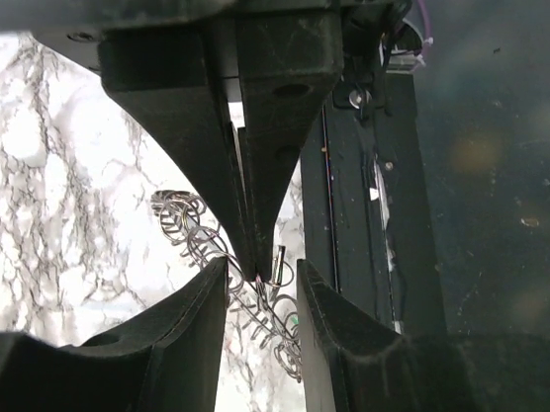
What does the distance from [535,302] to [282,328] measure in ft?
1.033

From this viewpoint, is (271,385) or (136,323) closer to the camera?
(136,323)

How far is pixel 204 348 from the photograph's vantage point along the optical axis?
0.324 feet

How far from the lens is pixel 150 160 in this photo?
0.470m

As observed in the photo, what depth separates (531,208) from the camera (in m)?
0.500

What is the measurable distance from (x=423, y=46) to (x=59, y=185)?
1.684 ft

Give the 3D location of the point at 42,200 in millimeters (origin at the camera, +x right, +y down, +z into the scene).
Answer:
(-268, -7, 444)

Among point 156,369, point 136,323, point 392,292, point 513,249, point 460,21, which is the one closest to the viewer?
point 156,369

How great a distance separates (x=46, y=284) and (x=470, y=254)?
495 millimetres

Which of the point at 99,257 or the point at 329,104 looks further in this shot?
the point at 329,104

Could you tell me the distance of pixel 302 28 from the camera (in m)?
0.077

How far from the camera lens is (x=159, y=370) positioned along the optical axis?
0.063 metres

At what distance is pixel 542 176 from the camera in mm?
515

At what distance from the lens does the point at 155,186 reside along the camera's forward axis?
0.461 m

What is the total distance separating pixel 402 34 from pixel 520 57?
18.1cm

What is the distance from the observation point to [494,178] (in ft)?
1.662

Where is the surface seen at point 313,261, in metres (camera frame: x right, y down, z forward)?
(0.045, 0.066, 0.457)

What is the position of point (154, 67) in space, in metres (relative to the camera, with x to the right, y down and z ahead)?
(-0.024, -0.028, 0.078)

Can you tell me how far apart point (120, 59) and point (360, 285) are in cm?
41.6

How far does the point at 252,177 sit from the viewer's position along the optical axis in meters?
0.122

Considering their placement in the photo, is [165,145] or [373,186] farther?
[373,186]

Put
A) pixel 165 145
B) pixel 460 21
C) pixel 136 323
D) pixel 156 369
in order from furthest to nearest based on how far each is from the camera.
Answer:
pixel 460 21, pixel 165 145, pixel 136 323, pixel 156 369

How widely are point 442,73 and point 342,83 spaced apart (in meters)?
0.150
